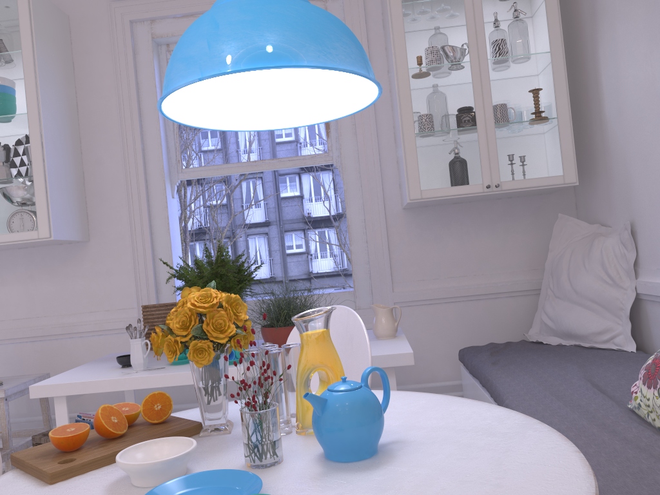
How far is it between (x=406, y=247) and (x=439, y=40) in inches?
42.8

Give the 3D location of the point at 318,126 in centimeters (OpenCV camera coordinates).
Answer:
(-7, -72, 337)

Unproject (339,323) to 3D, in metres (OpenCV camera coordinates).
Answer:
(0.03, 0.26, 1.92)

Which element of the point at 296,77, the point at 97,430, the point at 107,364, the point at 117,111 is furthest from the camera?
the point at 117,111

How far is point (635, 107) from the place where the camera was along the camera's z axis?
2376 millimetres

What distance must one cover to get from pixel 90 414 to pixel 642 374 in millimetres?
2582

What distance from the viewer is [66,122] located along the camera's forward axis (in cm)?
315

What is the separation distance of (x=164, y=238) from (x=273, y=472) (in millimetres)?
2456

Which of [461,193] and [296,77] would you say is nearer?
[296,77]

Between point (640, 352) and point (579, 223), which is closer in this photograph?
point (640, 352)

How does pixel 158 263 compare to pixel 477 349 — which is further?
pixel 158 263

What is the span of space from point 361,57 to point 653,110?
1498mm

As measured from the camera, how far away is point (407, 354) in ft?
7.11

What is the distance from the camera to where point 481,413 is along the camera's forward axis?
1.27m

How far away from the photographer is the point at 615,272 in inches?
101

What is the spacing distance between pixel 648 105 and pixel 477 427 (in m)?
1.73

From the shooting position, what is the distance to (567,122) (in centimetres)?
275

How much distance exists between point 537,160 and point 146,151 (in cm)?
214

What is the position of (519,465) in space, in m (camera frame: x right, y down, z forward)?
(0.32, 0.37, 0.96)

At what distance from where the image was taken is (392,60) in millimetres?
2831

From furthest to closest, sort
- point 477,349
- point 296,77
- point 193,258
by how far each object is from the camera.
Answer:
1. point 193,258
2. point 477,349
3. point 296,77

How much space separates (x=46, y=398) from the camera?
3062mm

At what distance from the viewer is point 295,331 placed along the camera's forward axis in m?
2.03
